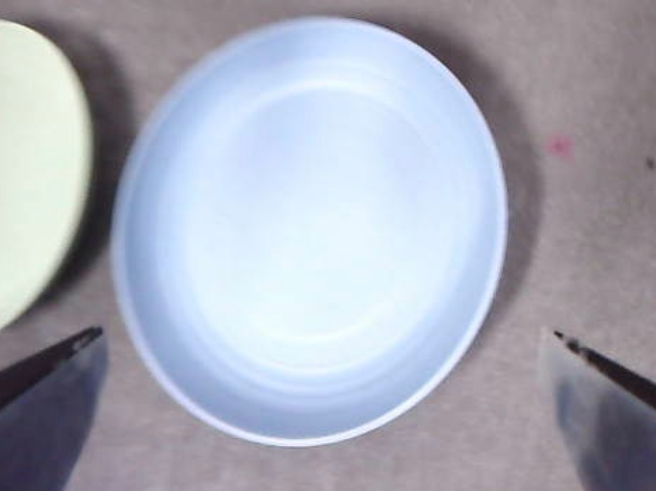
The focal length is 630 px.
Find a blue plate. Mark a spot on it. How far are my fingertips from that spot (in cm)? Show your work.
Where the fingertips would meet: pixel (338, 344), depth ≈ 13.4 cm
Blue plate: pixel (311, 226), depth ≈ 31.9 cm
Forward = object depth - fingertip depth = 31.9 - 13.4 = 18.5 cm
Right of the fingertips ≈ -1.4 cm
Down from the fingertips ≈ -2.4 cm
Distance = √(forward² + right² + down²) = √(18.5² + (-1.4)² + (-2.4)²) = 18.7 cm
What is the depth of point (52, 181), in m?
0.387
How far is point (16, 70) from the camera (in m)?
0.402
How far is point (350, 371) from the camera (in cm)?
30.2
